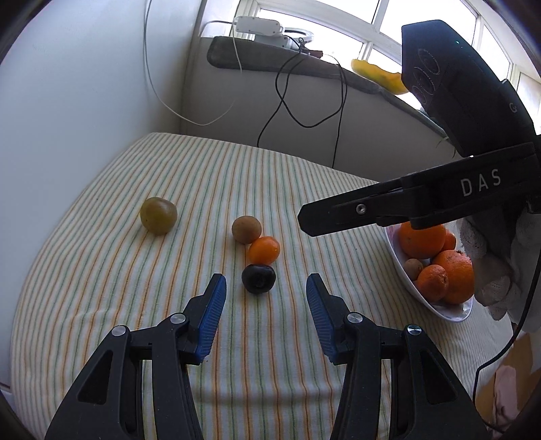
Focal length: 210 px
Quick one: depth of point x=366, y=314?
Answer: 155 millimetres
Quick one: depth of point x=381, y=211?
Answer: 81 millimetres
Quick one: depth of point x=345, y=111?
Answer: 434 millimetres
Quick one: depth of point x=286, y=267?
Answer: 179 millimetres
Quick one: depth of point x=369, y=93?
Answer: 394 millimetres
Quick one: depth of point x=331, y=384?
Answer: 107 millimetres
